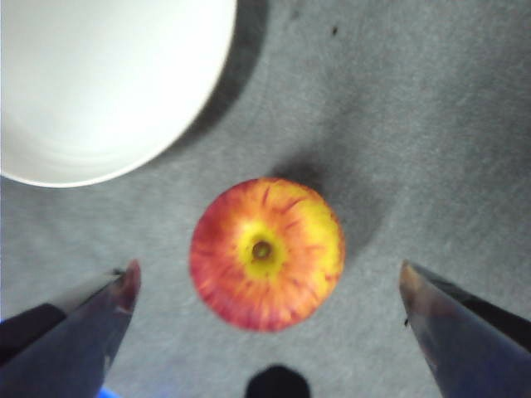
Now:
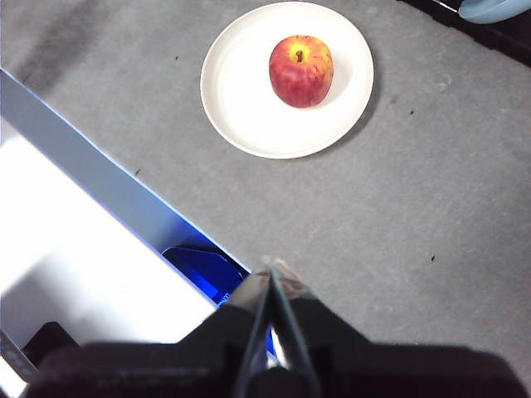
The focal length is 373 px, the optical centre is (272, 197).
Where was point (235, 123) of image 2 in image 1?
[13, 118]
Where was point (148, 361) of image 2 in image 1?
on the gripper
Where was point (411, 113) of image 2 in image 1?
[334, 32]
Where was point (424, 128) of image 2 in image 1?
[362, 60]
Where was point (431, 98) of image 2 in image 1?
out of view
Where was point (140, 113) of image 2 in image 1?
out of view
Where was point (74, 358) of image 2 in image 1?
on the gripper
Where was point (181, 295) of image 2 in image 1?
out of view
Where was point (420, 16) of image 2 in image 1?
out of view
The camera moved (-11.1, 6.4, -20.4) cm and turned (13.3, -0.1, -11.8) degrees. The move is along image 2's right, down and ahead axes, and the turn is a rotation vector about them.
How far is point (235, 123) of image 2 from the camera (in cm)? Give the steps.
Same point in image 1: (13, 118)
Lens distortion: small
Corrected for the turn = (13, 118) rotated by (-13.3, 0.1, 11.8) degrees = (36, 156)
Parallax in x = 36 - 235 = -199 px
Pixels from centre = 36 - 272 = -236 px
Depth = (focal length * move right - pixels from centre * move ahead) / parallax = (373 * (-11.1) - (-236) * (-20.4)) / (-199) = (-4140.3 - 4814.4) / (-199) = -8954.7 / (-199) = 45.0 cm
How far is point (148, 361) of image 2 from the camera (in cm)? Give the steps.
Same point in image 1: it moves with the camera, so can't triangulate
Estimated depth ≈ 5.4 cm
